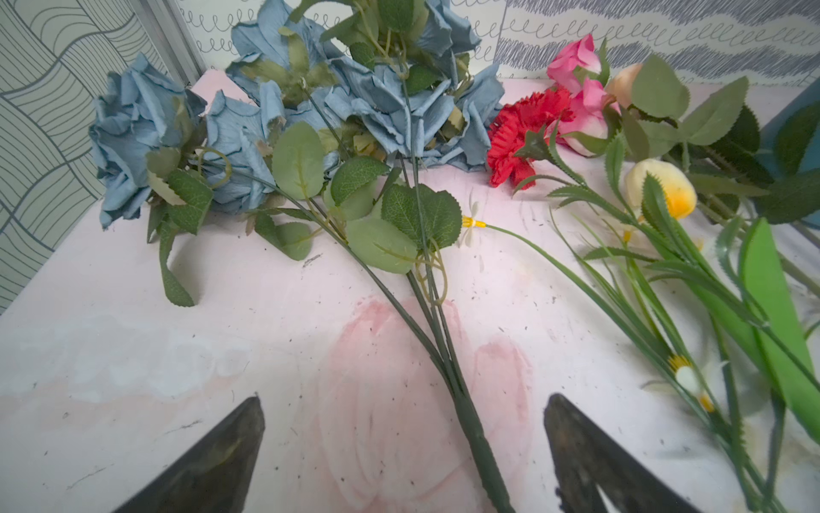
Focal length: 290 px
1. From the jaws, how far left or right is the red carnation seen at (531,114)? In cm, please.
right: 8.9 cm
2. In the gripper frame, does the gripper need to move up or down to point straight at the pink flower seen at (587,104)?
up
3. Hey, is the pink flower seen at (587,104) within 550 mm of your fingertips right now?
yep
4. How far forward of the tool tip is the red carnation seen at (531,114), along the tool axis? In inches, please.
roughly 6.2 in
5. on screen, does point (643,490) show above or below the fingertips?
below
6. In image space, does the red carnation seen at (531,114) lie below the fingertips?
nope
